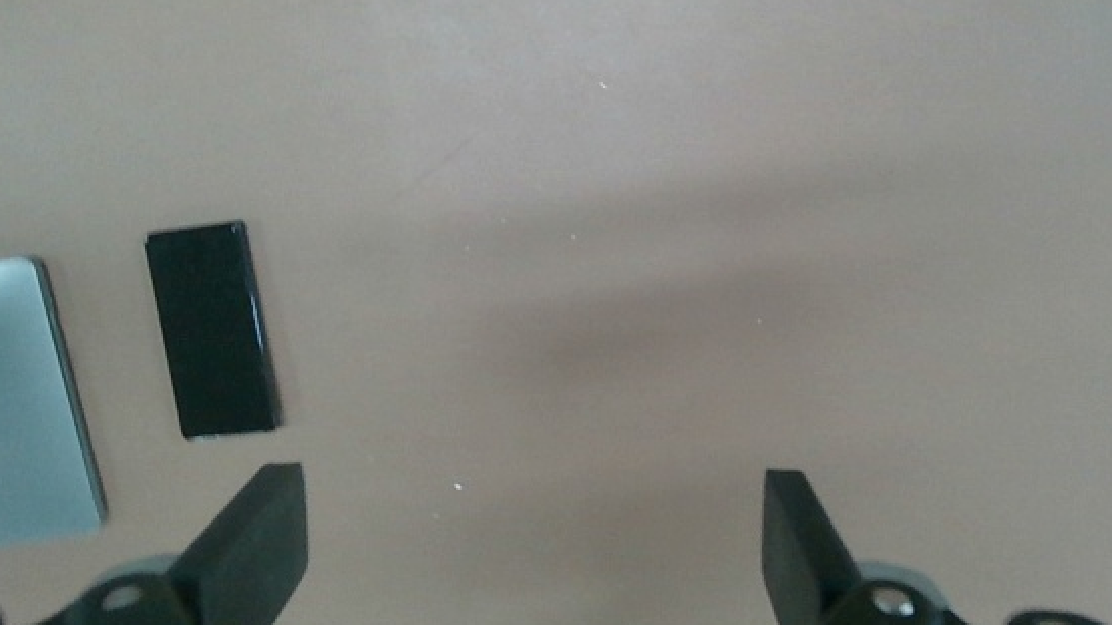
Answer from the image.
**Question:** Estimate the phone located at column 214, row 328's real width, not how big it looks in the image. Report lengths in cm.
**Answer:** 7.6 centimetres

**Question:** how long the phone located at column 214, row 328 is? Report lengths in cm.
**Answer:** 15.6 centimetres

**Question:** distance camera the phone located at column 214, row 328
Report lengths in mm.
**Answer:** 563 millimetres

